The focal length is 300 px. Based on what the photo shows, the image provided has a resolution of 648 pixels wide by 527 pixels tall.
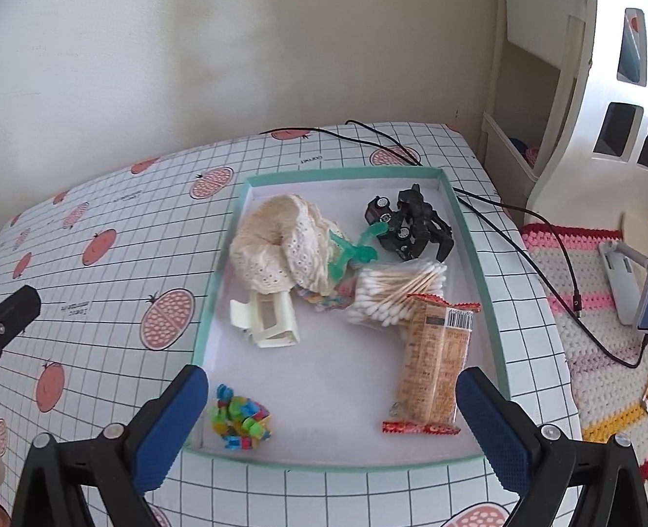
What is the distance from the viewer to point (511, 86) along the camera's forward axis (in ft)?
1.271

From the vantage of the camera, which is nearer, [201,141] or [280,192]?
[280,192]

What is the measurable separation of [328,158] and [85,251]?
39.8 centimetres

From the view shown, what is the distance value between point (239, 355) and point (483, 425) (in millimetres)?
198

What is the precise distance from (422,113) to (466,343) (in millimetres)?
468

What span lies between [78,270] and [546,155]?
656mm

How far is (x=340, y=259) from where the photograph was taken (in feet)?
0.815

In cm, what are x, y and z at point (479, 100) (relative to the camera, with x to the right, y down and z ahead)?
(28.2, -30.1, 43.5)

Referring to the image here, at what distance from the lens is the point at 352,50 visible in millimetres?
430

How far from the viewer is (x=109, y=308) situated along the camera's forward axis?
0.907 feet

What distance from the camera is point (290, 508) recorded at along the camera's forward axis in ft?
0.501

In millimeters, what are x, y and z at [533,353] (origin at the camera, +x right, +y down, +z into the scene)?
(176, 75, 198)

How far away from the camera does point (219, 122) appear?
533 mm

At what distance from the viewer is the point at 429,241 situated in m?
0.251

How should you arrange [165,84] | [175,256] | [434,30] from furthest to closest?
1. [165,84]
2. [434,30]
3. [175,256]

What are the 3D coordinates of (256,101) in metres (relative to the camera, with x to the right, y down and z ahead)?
(-0.133, -0.318, 0.515)

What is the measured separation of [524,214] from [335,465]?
31.3 cm

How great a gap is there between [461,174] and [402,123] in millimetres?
155

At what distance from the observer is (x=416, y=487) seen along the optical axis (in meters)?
0.153

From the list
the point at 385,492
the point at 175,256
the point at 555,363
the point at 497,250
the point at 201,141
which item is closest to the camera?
the point at 385,492

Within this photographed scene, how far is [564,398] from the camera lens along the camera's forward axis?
166mm

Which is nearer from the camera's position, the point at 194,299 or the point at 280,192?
the point at 194,299

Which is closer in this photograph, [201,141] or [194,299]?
[194,299]
